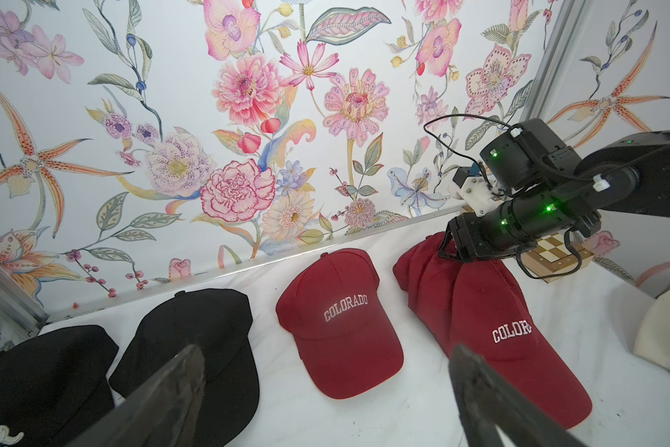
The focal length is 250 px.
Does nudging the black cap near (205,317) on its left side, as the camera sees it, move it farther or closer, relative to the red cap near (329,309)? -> closer
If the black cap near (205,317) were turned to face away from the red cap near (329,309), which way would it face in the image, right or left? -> left
